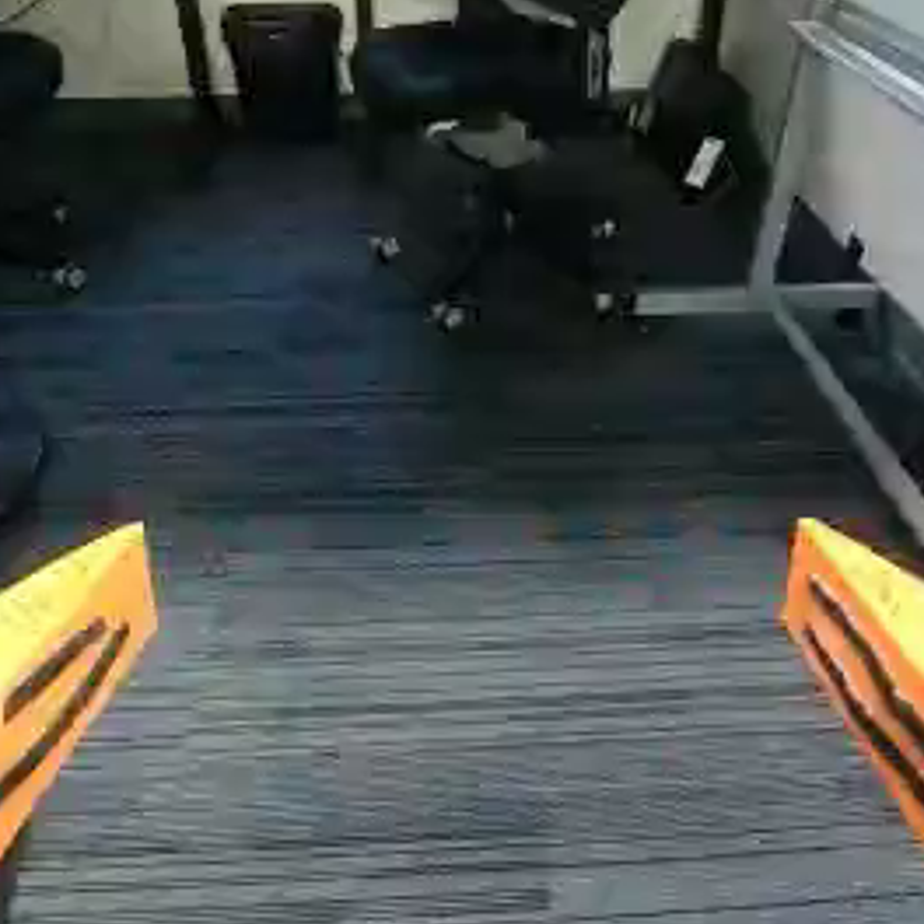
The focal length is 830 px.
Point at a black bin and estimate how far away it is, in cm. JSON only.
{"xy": [278, 43], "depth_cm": 259.4}
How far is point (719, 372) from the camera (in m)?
1.735
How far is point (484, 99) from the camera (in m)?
1.642
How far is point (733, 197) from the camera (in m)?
2.441
